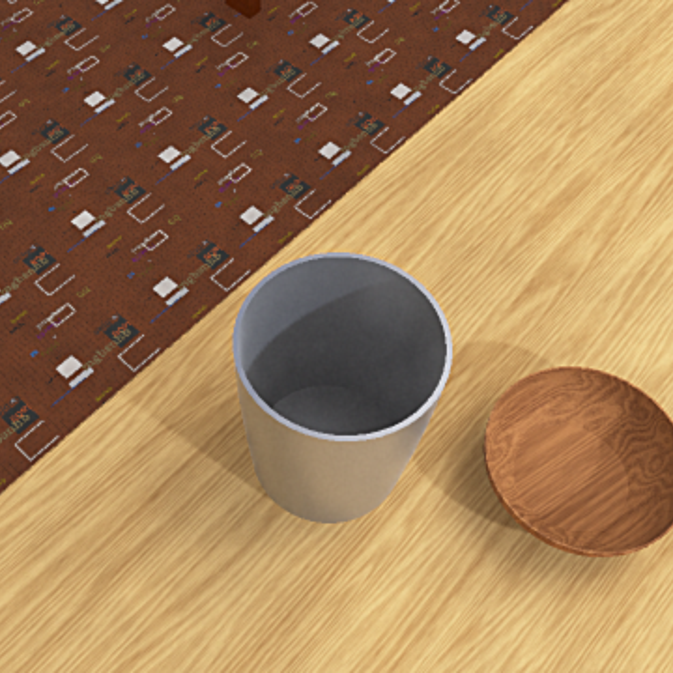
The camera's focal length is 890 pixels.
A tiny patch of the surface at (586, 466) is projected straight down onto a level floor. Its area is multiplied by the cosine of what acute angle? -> around 0°
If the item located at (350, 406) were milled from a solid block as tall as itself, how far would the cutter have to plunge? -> around 103 mm
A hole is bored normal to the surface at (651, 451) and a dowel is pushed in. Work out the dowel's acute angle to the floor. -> around 42°
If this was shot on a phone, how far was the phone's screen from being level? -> around 31°
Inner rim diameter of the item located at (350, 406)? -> around 81 mm
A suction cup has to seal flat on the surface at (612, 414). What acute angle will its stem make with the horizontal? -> around 44°
